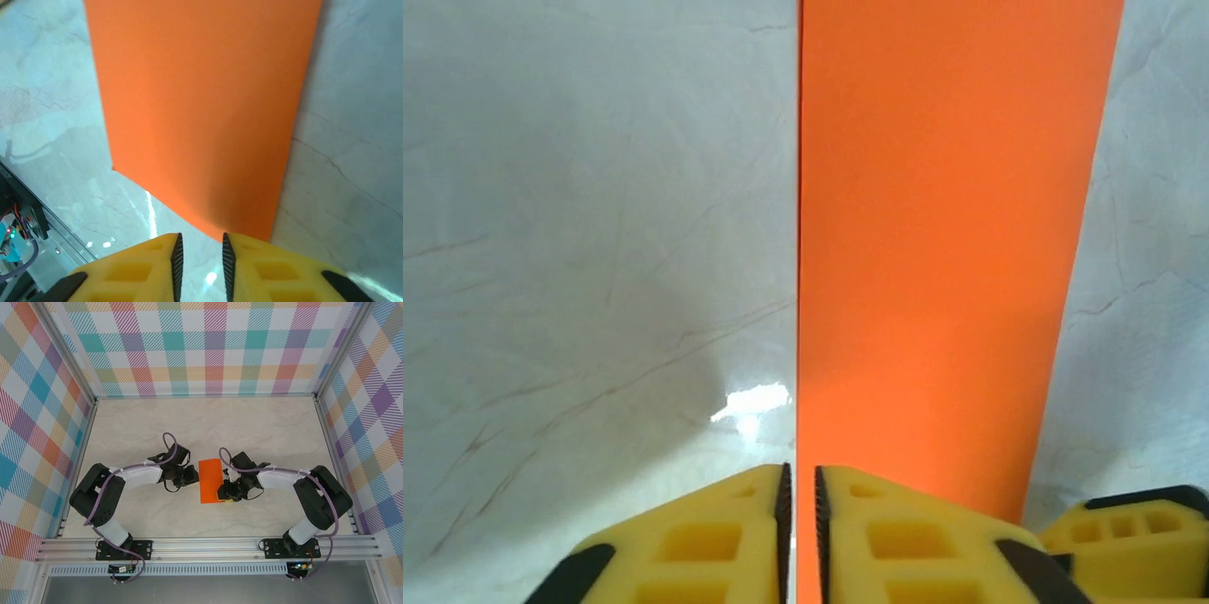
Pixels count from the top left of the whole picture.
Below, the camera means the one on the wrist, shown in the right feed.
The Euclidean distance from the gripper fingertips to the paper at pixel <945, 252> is 0.07m.
